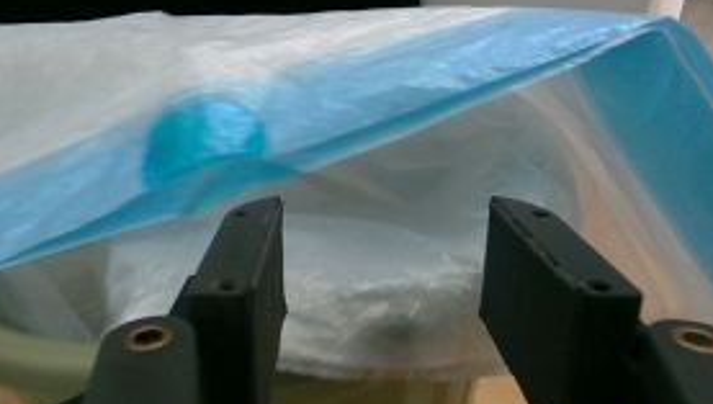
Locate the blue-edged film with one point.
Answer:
(333,119)

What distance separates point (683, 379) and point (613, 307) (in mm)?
12

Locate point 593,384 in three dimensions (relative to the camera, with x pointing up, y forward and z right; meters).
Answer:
(-0.024, 0.073, 0.031)

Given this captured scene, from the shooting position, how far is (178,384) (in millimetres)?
59

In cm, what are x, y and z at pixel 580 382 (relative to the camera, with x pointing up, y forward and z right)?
(-2.3, 7.3, 2.9)

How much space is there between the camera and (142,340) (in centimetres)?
6.8

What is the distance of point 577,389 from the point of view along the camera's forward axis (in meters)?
0.074

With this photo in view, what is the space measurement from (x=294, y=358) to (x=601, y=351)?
0.065 metres

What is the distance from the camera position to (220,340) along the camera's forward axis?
0.239 feet

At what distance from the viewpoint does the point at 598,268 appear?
0.247 feet

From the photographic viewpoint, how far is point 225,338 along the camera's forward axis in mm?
73

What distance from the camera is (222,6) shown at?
5.328 ft

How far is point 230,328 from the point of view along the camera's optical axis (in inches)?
2.86
